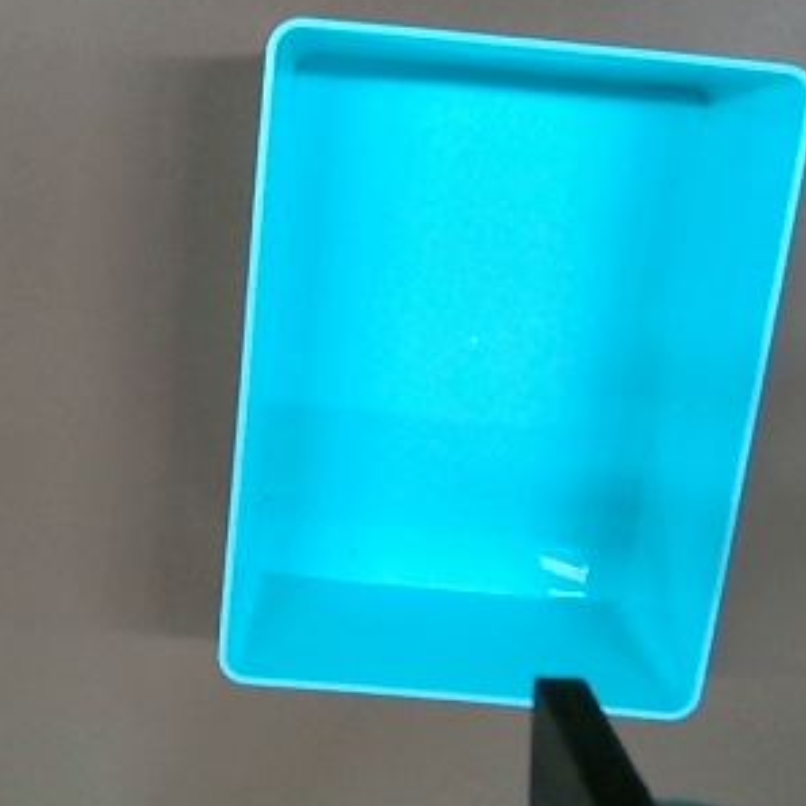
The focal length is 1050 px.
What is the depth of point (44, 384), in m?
0.560
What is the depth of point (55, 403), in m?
0.563
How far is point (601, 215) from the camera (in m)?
0.537
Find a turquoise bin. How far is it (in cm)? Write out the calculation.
Pixel: (522, 240)
Opposite edges: (244, 348), (758, 390)
Size in the image = √((758 - 244)² + (390 - 348)²) = 516 px
True size ≈ 24.4 cm
Depth = focal length · true size / size in the image = 1050 · 24.4 / 516 = 49.7 cm
